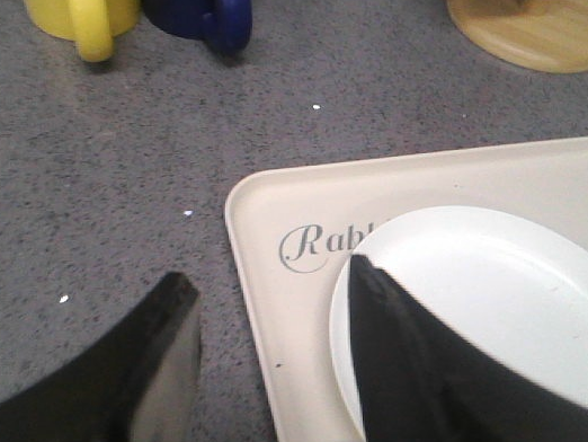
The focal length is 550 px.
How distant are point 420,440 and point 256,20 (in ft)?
1.409

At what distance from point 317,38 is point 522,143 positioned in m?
0.183

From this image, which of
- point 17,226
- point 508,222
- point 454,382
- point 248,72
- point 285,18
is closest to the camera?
point 454,382

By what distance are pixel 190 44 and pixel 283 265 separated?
0.693ft

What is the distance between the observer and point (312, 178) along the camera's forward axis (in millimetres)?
358

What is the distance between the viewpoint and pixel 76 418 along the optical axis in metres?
0.066

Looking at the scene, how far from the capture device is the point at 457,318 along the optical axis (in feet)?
1.042

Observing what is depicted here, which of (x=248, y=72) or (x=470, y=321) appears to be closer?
(x=470, y=321)

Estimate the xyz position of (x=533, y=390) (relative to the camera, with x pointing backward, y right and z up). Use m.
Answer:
(-0.076, 0.031, -0.022)

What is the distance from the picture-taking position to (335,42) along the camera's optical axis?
0.458 m

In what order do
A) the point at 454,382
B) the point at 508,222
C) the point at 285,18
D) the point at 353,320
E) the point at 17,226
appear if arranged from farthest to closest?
the point at 285,18 → the point at 508,222 → the point at 17,226 → the point at 353,320 → the point at 454,382

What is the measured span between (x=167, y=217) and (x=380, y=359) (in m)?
0.246

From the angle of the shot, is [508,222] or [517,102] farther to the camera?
[517,102]

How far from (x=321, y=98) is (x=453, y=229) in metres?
0.142

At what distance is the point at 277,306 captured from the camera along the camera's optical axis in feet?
1.006

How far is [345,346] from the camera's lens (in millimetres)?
290

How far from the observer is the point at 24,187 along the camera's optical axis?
32.8cm

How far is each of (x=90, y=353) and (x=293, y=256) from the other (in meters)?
0.245

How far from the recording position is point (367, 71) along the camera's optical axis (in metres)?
0.440

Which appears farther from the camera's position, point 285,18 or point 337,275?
point 285,18

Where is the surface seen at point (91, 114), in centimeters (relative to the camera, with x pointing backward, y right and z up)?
(-37.1, -13.9, 7.3)

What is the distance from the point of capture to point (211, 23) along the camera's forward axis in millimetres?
408

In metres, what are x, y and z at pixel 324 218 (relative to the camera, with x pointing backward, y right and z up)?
(-0.345, 0.019, 0.002)
